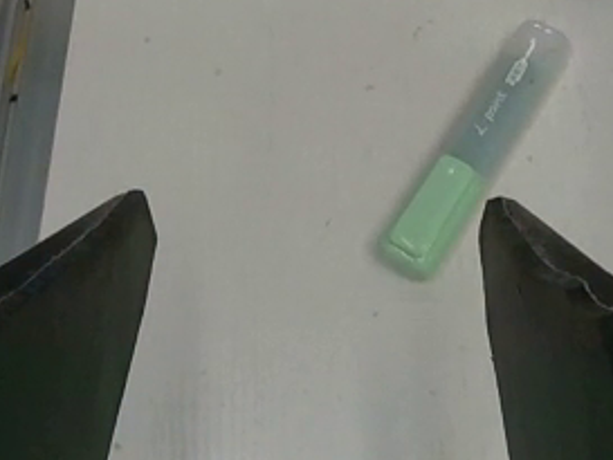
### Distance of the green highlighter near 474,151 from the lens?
Around 33.4 cm

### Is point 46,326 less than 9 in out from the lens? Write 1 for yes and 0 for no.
1

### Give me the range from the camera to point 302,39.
Around 37.6 cm

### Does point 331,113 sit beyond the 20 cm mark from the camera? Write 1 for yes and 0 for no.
1

